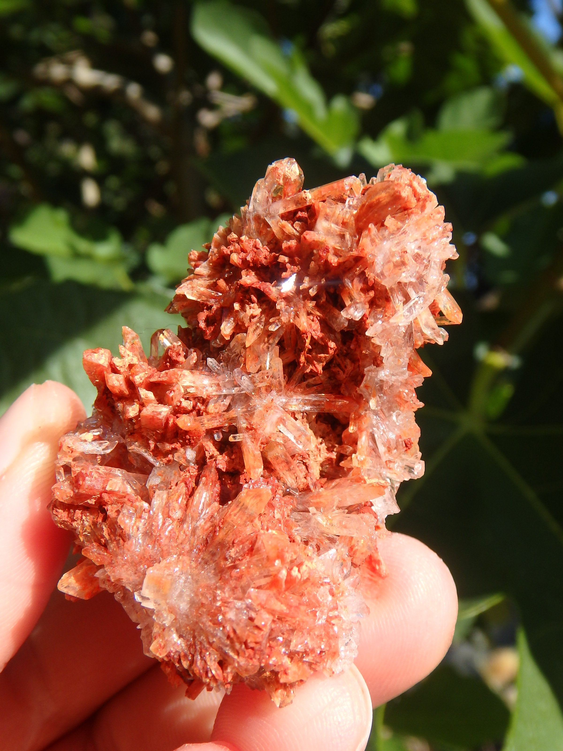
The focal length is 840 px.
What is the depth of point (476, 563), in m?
0.135
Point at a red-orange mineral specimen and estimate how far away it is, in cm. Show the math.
Pixel: (265, 432)
Edge pixels: (167, 673), (389, 166)
Size in pixels = sqrt((389 - 167)^2 + (673 - 166)^2) = 553 px
True size: about 6.0 cm
Distance from the camera = focal length * true size / size in pixels = 840 * 6.0 / 553 = 9.1 cm
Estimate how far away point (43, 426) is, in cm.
10.2
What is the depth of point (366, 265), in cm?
9.0
